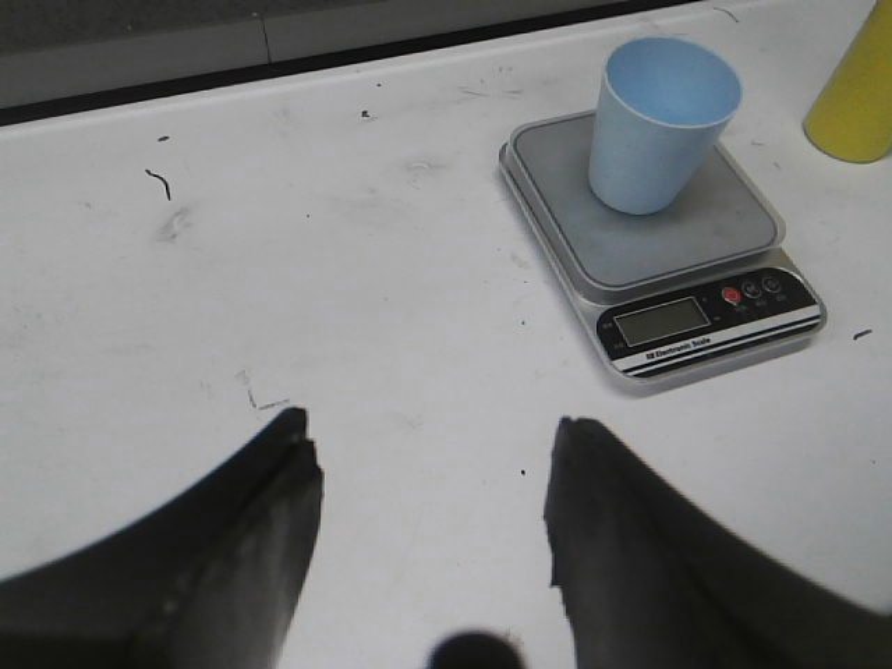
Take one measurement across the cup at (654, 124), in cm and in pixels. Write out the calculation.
Physical span ≈ 6.8 cm
Opposite edges: (601, 90), (704, 156)
Span in pixels = √((704 − 601)² + (156 − 90)²) = 122 px
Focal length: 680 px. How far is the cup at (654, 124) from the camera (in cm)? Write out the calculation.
Depth = focal length × physical span / span in pixels = 680 × 6.8 / 122 = 37.9 cm
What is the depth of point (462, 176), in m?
0.493
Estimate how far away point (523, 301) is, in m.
0.433
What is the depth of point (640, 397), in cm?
39.8
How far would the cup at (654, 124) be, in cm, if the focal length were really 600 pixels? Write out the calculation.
Depth = focal length × physical span / span in pixels = 600 × 6.8 / 122 = 33.4 cm
